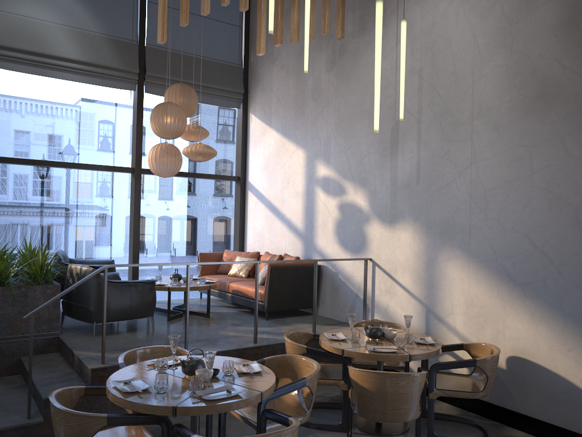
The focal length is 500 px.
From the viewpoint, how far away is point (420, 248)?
550 cm

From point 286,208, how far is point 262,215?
72cm

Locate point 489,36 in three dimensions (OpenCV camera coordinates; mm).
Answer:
(1917, -1758, 4864)

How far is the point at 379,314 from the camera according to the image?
5977mm

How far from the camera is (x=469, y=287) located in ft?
16.3

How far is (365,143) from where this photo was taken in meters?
6.26

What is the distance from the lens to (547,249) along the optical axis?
4.34 meters

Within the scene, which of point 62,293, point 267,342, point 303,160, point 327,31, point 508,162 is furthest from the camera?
point 303,160

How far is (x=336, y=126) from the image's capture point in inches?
265

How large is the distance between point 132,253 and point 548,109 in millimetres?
5865

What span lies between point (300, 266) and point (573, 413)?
346 centimetres

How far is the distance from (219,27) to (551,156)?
235 inches

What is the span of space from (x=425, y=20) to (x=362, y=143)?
157cm

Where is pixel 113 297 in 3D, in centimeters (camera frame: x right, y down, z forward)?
(-188, 84, 534)

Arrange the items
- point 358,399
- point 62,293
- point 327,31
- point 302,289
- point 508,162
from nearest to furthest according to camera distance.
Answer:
point 358,399, point 62,293, point 508,162, point 327,31, point 302,289

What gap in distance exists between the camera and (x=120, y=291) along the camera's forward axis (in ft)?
17.7

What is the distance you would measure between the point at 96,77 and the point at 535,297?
638cm

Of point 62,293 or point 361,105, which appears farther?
point 361,105

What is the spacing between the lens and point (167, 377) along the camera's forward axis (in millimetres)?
3058

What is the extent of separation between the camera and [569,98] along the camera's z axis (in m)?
4.22

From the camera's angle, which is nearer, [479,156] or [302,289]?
[479,156]

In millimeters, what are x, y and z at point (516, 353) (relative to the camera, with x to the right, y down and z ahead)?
(2036, 1214, 4553)
